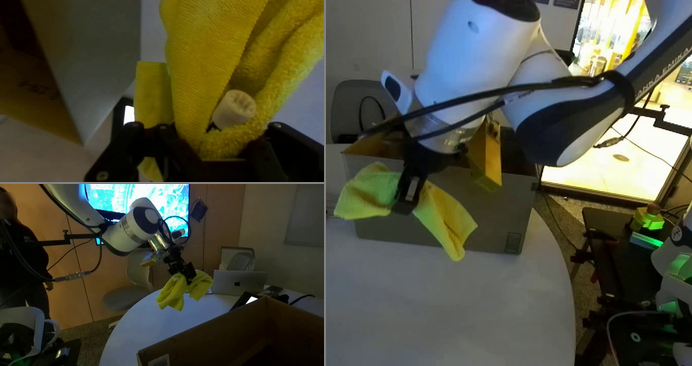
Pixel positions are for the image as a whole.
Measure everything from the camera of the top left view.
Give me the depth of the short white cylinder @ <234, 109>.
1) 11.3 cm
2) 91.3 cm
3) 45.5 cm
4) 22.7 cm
1
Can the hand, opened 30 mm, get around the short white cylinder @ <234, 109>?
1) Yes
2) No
1
